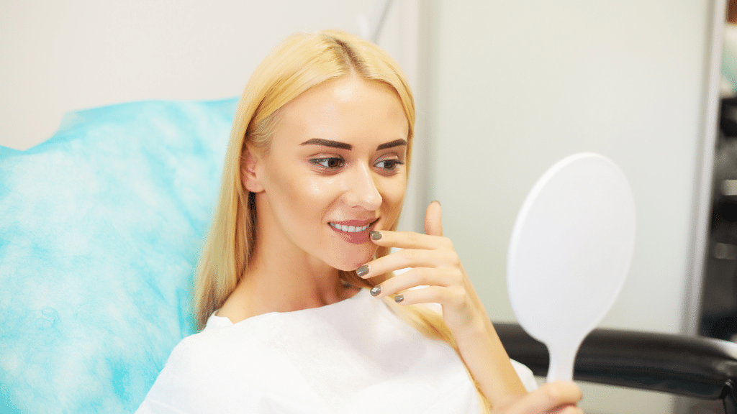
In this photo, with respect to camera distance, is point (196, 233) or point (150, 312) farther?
point (196, 233)

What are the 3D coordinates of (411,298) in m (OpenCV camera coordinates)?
(0.06, 0.13, 0.68)

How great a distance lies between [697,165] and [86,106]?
1628mm

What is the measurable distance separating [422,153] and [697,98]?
831mm

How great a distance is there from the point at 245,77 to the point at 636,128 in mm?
1186

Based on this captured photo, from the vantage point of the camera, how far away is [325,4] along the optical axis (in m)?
1.13

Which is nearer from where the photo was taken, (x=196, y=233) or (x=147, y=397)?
(x=147, y=397)

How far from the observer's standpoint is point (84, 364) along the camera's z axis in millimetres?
630

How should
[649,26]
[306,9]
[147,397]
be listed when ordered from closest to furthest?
[147,397] < [306,9] < [649,26]

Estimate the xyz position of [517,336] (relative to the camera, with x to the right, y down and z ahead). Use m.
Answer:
(0.29, 0.25, 0.96)

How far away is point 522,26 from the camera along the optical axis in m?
1.51

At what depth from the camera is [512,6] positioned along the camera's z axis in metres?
1.52

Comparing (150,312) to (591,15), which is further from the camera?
(591,15)

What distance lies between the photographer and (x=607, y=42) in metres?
1.48

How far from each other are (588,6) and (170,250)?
1.36m

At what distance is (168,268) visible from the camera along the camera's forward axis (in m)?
0.80

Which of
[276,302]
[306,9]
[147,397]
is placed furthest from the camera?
[306,9]

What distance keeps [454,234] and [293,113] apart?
107 cm

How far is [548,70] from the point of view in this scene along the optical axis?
4.98 ft

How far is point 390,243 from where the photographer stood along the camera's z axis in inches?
27.1

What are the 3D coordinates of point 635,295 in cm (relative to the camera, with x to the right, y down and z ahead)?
(86, 29, 160)

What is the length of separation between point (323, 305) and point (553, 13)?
3.85 ft

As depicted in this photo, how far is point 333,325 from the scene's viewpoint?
79 cm
